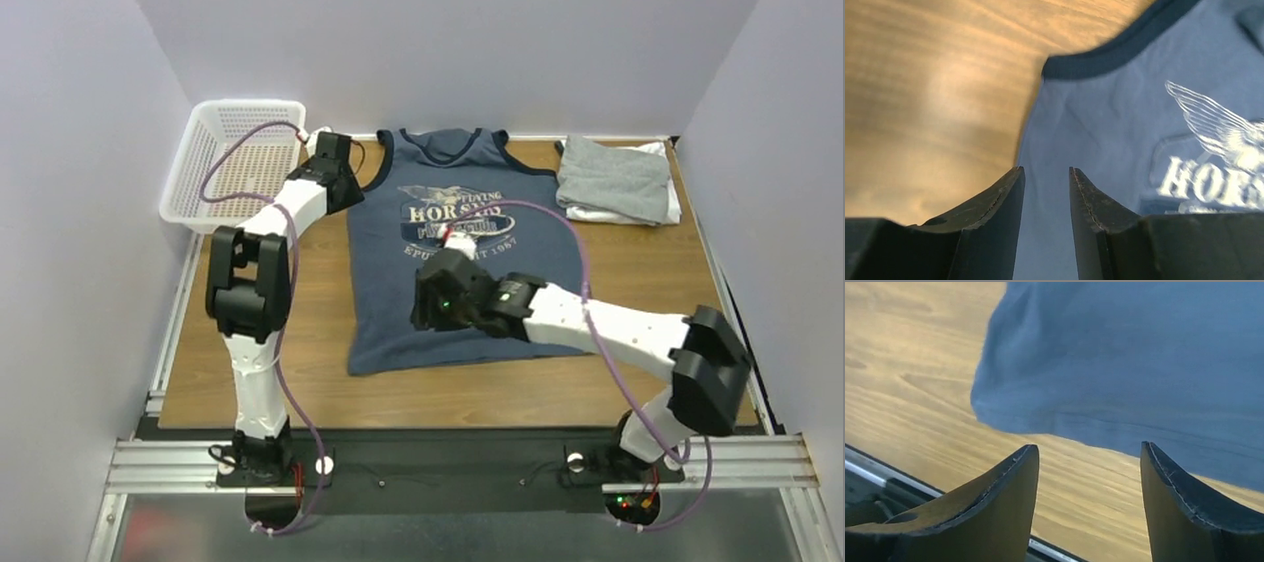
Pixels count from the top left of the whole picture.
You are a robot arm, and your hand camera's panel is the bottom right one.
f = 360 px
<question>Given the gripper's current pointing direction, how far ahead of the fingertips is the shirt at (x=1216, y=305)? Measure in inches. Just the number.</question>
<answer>4.6</answer>
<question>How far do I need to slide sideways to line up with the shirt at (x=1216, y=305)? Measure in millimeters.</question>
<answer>right: 81</answer>
